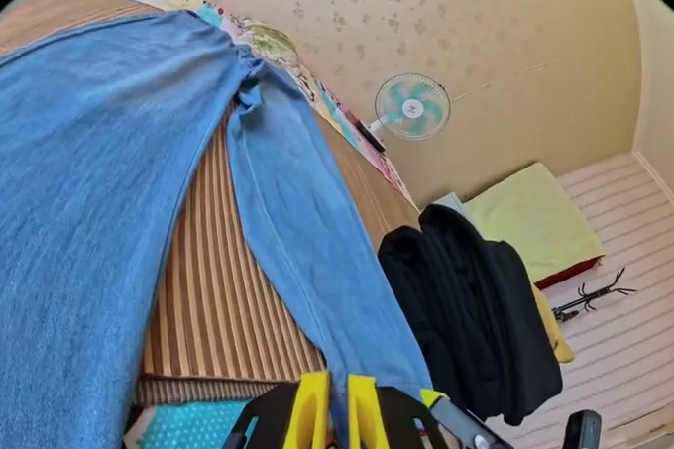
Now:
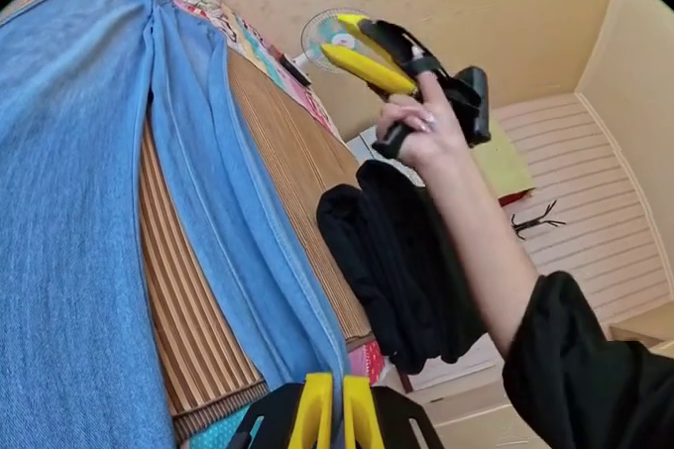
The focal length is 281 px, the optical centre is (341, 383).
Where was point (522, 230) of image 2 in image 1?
[593, 300]
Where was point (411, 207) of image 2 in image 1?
[473, 254]
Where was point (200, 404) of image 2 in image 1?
[186, 378]
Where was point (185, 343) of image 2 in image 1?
[193, 317]
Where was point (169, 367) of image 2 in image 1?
[165, 331]
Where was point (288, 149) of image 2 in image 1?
[354, 195]
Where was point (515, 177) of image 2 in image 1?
[584, 245]
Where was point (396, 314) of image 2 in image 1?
[456, 365]
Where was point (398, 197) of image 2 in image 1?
[461, 243]
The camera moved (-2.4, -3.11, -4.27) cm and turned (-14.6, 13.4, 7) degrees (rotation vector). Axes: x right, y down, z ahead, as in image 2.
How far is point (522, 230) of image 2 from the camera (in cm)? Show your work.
Match in image 1: (593, 300)
Lens distortion: too large to triangulate
Depth ~ 168.9 cm
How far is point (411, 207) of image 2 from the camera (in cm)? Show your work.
Match in image 1: (473, 254)
Lens distortion: too large to triangulate
Depth ~ 36.5 cm
